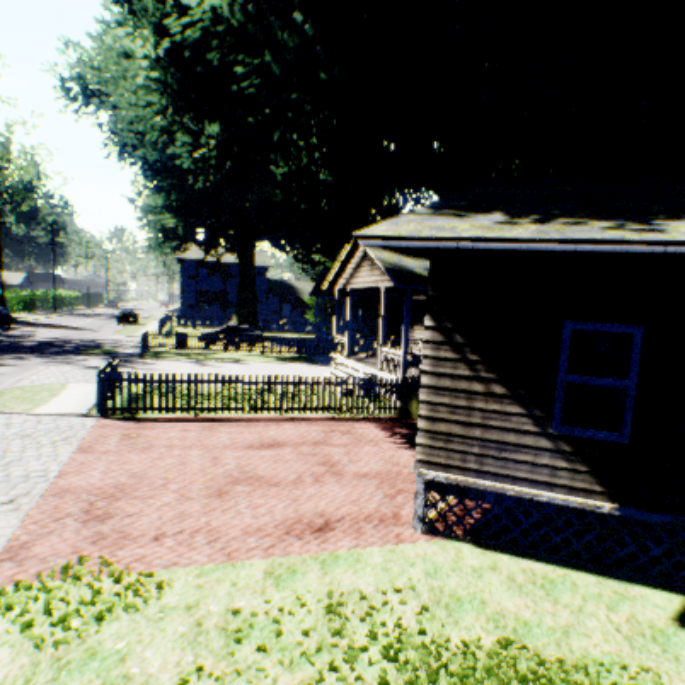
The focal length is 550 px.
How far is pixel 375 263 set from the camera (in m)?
22.9

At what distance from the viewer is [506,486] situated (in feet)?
25.1

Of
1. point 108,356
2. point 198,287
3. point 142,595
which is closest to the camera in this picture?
point 142,595

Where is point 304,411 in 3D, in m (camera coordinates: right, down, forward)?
(-1.11, 2.33, 17.75)

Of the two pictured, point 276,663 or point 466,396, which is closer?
point 276,663

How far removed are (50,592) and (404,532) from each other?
4.76 metres

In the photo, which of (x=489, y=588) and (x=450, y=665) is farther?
(x=489, y=588)

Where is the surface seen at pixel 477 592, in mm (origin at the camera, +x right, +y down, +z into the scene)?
(1775, 3269, 6612)

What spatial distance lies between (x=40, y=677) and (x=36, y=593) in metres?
1.50

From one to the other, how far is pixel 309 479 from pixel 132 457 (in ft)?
13.3

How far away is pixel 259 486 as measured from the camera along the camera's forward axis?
1063 centimetres

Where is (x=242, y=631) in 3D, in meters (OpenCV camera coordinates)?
(-1.04, 3.13, 5.76)

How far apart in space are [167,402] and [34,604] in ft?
34.6

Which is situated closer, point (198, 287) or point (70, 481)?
point (70, 481)

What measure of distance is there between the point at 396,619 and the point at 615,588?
10.4 feet

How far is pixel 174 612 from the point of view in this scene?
6.18m

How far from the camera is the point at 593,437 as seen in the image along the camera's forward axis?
279 inches

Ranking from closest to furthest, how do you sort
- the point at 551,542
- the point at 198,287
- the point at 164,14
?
the point at 551,542, the point at 164,14, the point at 198,287

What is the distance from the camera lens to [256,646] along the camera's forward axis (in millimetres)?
5512

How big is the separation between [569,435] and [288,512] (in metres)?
4.87

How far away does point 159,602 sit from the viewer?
6400 mm

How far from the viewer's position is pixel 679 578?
659 centimetres

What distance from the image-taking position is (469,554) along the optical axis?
7719mm
